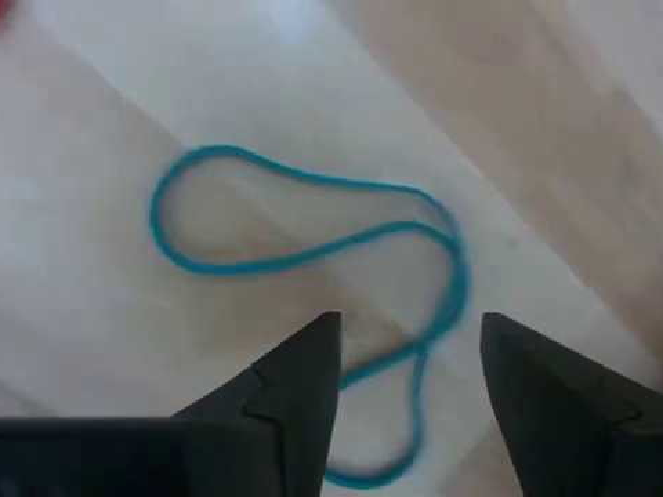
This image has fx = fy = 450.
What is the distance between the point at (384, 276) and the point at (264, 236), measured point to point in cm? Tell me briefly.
About 3.3 cm.
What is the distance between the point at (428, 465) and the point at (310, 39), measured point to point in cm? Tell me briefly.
About 12.2 cm.
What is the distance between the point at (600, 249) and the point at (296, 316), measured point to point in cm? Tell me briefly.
About 9.0 cm.
